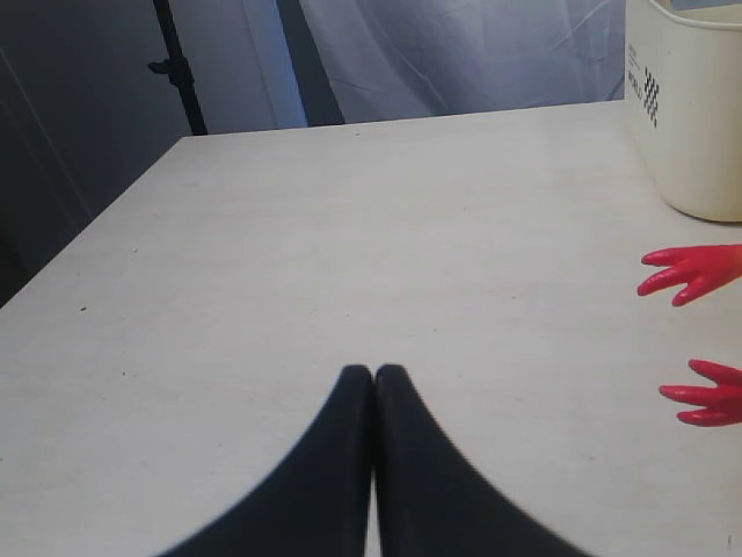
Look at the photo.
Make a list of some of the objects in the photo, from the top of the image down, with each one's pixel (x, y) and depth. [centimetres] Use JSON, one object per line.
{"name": "black metal stand", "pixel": [176, 66], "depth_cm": 78.6}
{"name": "beige bin", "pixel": [683, 93], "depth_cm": 39.2}
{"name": "black metal stand", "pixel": [320, 106], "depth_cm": 105.0}

